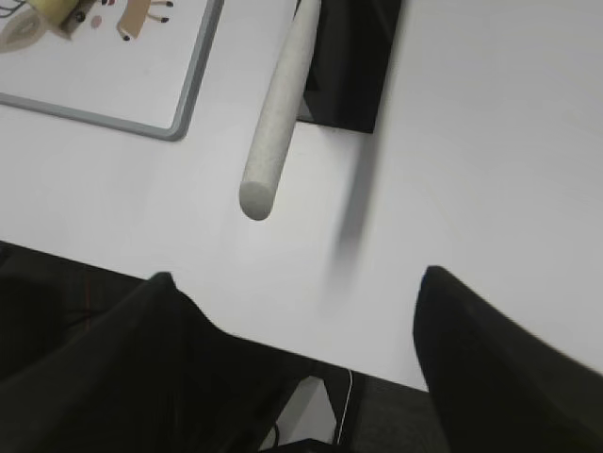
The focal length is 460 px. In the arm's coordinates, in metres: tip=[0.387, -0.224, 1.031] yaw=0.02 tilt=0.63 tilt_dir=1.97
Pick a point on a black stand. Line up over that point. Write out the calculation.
Black stand: pixel (353, 65)
Going straight down, the gripper lands at: (376, 288)
Offset right in the picture ≈ -0.011 m
Offset up in the picture ≈ 0.181 m
Picture right, in the arm's axes = (cos(yaw), sin(yaw)) = (cos(0.02), sin(0.02)) = (1.000, 0.020)
Picture up, in the arm's axes = (-sin(yaw), cos(yaw)) = (-0.020, 1.000)
Move = offset right × picture right + offset up × picture up = -0.011 × (1.000, 0.020) + 0.181 × (-0.020, 1.000) = (-0.015, 0.181) m
New position = tip + move = (0.387, -0.224) + (-0.015, 0.181) = (0.372, -0.043) m
Length of the move = √((-0.015)² + 0.181²) = 0.182 m
Lined up to begin with (within 0.02 m)? 0.182 ≥ 0.02, so no
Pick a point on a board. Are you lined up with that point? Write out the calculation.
Board: pixel (178, 93)
Going straight down, the gripper lands at: (376, 288)
Offset right in the picture ≈ -0.164 m
Offset up in the picture ≈ 0.168 m
Picture right, in the arm's axes = (cos(yaw), sin(yaw)) = (cos(0.02), sin(0.02)) = (1.000, 0.020)
Picture up, in the arm's axes = (-sin(yaw), cos(yaw)) = (-0.020, 1.000)
Move = offset right × picture right + offset up × picture up = -0.164 × (1.000, 0.020) + 0.168 × (-0.020, 1.000) = (-0.167, 0.165) m
New position = tip + move = (0.387, -0.224) + (-0.167, 0.165) = (0.220, -0.059) m
Length of the move = √((-0.167)² + 0.165²) = 0.235 m
Lined up (within 0.02 m)? 0.235 ≥ 0.02, so no
